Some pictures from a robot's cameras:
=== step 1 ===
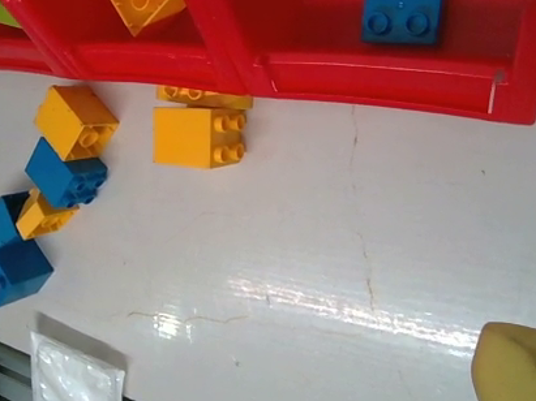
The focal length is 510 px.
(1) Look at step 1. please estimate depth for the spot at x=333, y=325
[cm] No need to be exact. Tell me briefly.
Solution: Approximately 28 cm.
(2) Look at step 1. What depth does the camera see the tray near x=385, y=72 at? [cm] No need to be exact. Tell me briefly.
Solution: Looks like 20 cm.
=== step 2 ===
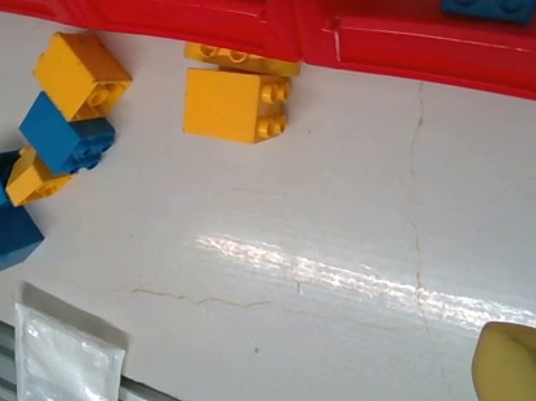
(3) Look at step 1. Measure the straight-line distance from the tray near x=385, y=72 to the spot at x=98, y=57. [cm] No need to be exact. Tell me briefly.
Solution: ~16 cm
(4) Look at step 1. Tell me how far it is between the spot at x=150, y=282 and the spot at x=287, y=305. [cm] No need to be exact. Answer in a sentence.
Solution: I'd say 10 cm.
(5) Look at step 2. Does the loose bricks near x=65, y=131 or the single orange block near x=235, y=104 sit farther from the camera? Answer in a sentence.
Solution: It's the loose bricks.
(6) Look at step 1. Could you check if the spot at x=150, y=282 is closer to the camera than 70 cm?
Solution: Yes
